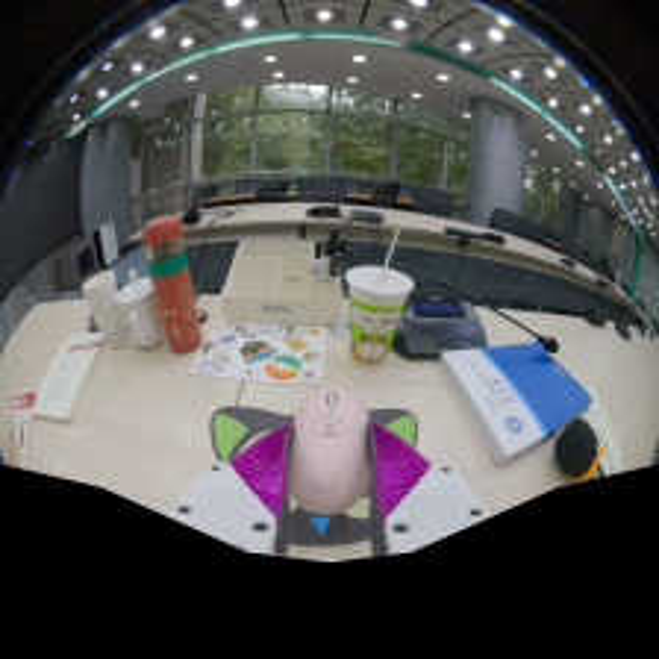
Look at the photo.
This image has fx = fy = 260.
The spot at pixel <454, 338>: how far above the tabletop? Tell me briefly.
Its height is 0.028m.
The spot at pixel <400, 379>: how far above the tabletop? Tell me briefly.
It's 0.000m up.
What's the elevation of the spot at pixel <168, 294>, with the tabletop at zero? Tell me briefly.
It's 0.111m up.
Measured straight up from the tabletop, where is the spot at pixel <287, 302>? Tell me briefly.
Its height is 0.047m.
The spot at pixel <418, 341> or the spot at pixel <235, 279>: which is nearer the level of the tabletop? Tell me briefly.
The spot at pixel <418, 341> is lower.
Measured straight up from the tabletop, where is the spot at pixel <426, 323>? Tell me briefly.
It's 0.040m up.
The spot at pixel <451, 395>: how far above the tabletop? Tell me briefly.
Its height is 0.000m.
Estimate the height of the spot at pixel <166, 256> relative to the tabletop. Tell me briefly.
It's 0.169m up.
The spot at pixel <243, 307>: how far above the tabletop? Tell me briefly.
It's 0.035m up.
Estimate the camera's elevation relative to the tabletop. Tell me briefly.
The camera is at 0.262m.
